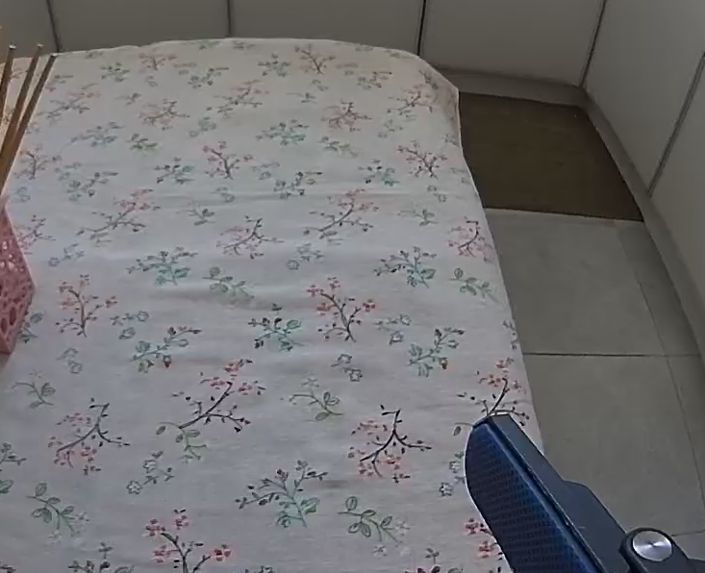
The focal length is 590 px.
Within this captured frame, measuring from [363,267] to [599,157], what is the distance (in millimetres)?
947

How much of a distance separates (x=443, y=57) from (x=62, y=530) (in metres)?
1.161

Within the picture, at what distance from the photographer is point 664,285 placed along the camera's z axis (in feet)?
3.221

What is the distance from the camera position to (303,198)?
54.0cm

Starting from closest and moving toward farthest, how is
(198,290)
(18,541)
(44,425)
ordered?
(18,541) < (44,425) < (198,290)

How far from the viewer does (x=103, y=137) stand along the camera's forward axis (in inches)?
22.49

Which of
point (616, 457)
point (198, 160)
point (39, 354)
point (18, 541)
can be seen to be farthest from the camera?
point (616, 457)

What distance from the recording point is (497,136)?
1.216m

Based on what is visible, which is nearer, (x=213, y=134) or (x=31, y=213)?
(x=31, y=213)

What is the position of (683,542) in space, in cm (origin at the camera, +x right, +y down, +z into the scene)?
(47.5, 34.8, 66.8)

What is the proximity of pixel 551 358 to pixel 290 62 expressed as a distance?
56.0 cm

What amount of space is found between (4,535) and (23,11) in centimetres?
105.4

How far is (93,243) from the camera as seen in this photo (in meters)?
0.475

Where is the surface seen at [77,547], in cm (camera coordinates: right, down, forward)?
(-16.1, 16.5, 31.0)

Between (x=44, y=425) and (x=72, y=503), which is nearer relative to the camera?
(x=72, y=503)

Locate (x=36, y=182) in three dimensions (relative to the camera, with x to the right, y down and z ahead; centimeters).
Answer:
(-31.1, -10.3, 51.9)

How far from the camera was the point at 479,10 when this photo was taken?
3.663 ft

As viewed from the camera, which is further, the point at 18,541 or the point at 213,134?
the point at 213,134

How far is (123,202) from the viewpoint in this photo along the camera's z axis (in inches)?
20.25

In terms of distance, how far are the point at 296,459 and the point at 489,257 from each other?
25.2 centimetres

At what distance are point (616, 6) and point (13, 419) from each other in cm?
125.4

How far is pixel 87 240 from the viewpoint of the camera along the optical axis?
1.561 feet

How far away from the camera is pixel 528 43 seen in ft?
3.861
